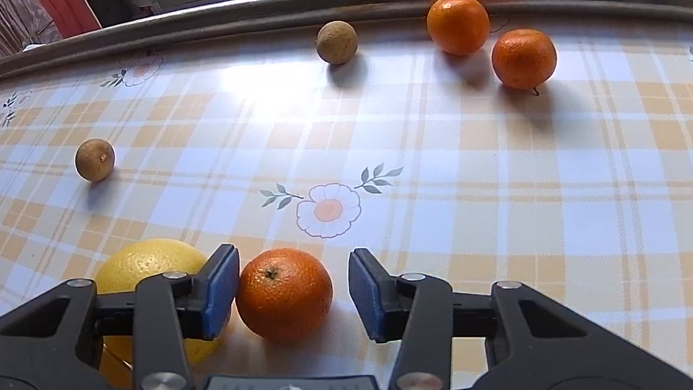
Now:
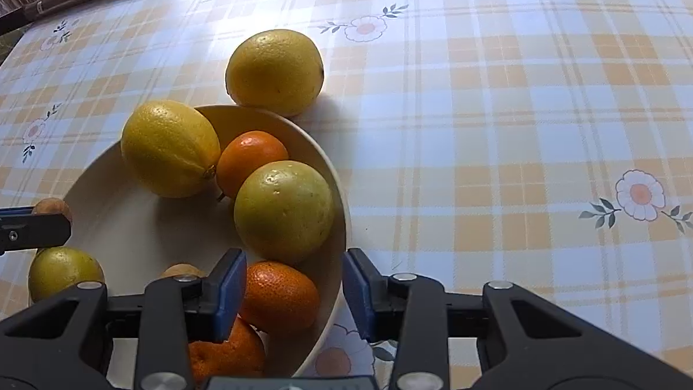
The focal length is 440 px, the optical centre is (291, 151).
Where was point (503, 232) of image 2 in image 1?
out of view
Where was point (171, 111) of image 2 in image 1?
hidden
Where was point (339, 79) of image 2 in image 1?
hidden
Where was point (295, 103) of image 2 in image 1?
hidden
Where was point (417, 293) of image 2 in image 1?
on the gripper
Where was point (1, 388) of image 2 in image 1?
on the gripper
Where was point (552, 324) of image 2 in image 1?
on the gripper
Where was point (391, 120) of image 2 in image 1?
out of view
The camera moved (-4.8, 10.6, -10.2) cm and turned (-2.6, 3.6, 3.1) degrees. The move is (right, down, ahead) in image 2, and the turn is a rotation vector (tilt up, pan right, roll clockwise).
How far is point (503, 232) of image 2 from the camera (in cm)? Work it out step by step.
Same point in image 1: out of view, so can't triangulate
Estimated depth ~ 19.3 cm
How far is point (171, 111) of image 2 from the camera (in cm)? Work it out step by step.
Same point in image 1: hidden, so can't triangulate
Estimated depth ~ 23.5 cm
